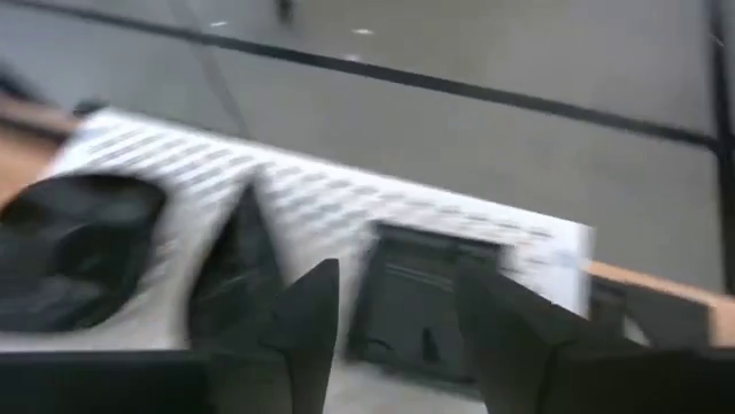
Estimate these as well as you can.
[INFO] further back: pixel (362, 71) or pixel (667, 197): pixel (362, 71)
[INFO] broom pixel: not in frame
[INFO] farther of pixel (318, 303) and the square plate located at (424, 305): the square plate located at (424, 305)
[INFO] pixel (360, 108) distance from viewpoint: 4.9 ft
